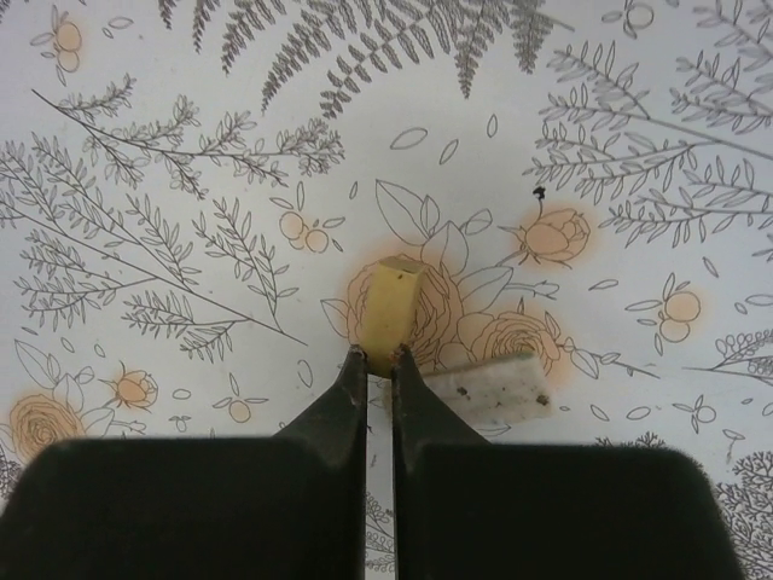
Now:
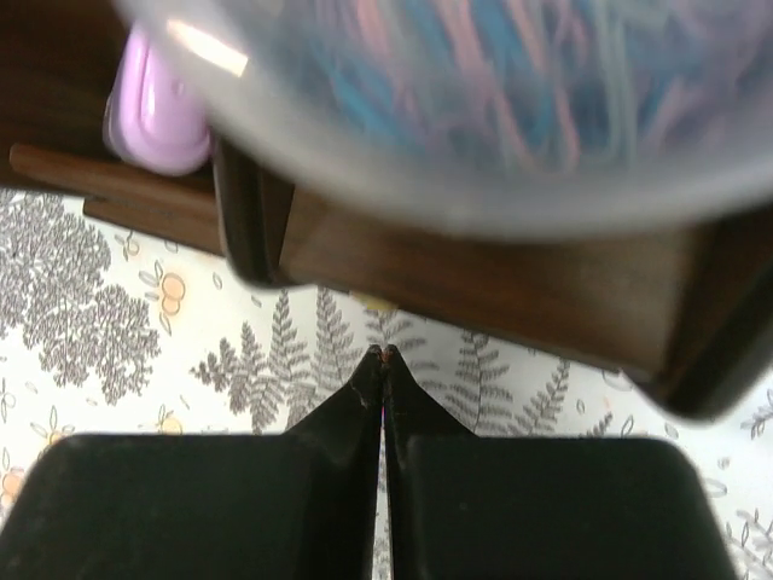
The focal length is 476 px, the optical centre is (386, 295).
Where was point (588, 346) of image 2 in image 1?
out of view
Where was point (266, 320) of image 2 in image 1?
out of view
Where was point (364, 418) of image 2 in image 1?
on the gripper
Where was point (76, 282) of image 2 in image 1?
out of view
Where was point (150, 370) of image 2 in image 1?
out of view
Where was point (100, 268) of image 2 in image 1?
out of view
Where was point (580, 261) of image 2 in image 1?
out of view
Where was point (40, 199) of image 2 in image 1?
out of view
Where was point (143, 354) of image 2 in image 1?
out of view
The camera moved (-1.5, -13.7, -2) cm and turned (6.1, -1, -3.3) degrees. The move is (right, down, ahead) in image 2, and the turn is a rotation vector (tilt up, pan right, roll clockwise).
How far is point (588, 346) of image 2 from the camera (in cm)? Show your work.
Match in image 1: out of view, so can't triangulate
Depth by eye ≈ 7.5 cm
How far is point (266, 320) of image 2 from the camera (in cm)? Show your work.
Match in image 1: out of view, so can't triangulate
Depth by eye ≈ 18.5 cm
